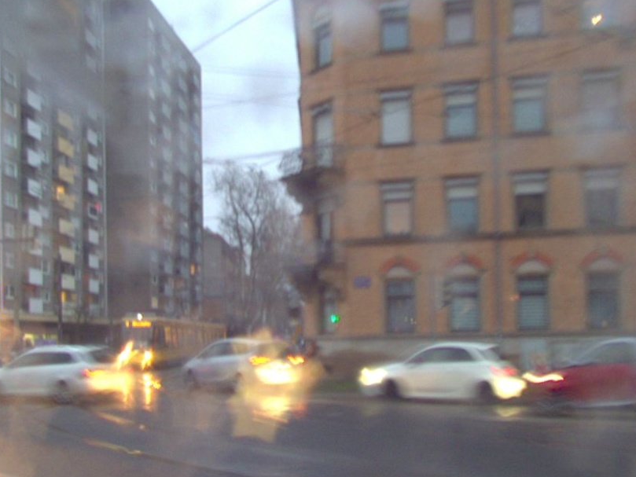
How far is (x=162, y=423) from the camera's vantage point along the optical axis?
14880mm

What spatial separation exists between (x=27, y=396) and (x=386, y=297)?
562 inches

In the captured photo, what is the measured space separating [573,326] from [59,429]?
64.5 ft

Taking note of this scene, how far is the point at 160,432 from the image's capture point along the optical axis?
1343 cm

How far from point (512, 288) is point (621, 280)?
3563mm

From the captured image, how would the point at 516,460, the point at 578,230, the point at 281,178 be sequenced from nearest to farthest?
the point at 516,460 → the point at 578,230 → the point at 281,178

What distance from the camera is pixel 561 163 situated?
29001 mm

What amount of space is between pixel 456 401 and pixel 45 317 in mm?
64963

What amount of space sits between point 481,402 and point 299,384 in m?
5.87

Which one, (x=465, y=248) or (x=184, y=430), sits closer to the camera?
(x=184, y=430)

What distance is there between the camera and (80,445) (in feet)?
38.9

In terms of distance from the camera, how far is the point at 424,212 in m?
29.6

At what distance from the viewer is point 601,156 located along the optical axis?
28.8 metres

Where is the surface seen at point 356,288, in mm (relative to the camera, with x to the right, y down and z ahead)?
(1427, 1847, 29747)

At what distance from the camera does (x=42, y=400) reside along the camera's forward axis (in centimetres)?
1971

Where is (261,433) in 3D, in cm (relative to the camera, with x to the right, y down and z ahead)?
(-93, 312, 1264)

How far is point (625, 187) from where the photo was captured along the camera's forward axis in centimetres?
2848

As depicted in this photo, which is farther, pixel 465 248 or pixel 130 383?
pixel 465 248

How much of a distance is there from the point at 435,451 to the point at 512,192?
65.3 feet

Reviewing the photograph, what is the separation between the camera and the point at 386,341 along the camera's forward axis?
2925 centimetres

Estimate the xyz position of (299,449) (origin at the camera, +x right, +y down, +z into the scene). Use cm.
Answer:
(-26, 290, 1091)

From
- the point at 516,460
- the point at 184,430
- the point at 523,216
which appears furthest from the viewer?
the point at 523,216

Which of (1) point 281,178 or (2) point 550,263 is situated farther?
(1) point 281,178
